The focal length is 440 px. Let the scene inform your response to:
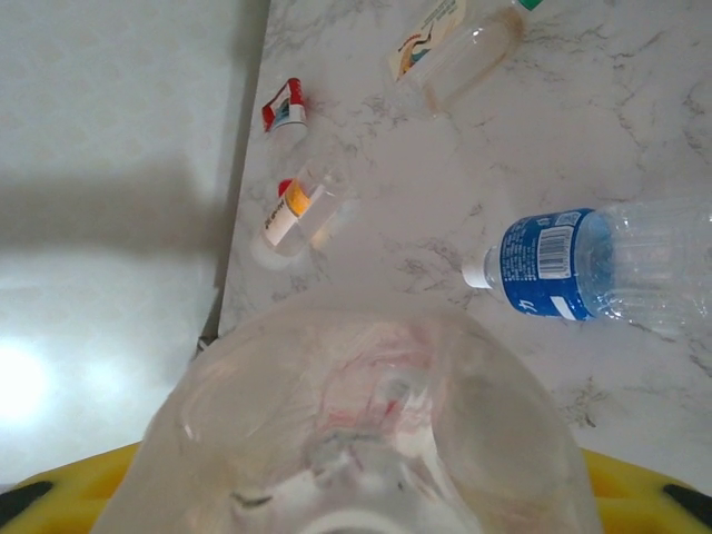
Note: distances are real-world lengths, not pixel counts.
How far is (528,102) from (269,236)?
30.6 cm

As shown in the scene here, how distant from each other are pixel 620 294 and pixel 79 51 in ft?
2.338

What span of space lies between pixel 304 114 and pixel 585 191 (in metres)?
0.365

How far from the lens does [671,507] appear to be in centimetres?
5.8

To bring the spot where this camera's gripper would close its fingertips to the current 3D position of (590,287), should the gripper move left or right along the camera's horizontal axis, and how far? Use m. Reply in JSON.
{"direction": "right", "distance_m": 0.132}

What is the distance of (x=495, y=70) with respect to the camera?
350mm

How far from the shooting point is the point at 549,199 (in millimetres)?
310

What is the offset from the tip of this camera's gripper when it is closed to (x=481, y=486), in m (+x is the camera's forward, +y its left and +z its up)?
(-0.020, -0.020, 0.000)

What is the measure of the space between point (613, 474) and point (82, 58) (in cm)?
75.6

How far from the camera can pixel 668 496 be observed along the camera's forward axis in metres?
0.061

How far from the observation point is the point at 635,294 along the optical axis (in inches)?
10.39

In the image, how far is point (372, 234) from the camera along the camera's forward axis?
1.495ft

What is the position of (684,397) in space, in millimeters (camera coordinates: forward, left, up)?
(242, -184, -71)

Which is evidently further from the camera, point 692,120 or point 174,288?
point 174,288

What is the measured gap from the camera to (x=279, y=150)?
0.619 m

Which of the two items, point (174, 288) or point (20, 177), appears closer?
point (20, 177)

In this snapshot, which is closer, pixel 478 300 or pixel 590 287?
pixel 590 287

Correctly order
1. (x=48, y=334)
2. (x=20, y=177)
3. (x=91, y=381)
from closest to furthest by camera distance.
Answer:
(x=20, y=177) < (x=48, y=334) < (x=91, y=381)

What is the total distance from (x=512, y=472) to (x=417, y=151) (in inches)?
14.66

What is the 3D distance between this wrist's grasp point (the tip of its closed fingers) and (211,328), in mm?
771

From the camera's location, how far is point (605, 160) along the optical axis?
0.924 feet

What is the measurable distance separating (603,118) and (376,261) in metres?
0.234

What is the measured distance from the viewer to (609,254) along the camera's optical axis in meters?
0.270

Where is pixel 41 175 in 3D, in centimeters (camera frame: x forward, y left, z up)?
(60.4, 43.7, 13.3)

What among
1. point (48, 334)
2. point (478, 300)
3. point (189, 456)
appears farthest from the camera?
point (48, 334)

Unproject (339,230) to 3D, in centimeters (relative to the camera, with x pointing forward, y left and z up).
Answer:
(49.9, 1.8, 4.5)

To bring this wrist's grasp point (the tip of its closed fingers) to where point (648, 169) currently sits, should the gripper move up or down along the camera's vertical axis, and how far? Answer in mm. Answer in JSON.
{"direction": "up", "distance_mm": 97}
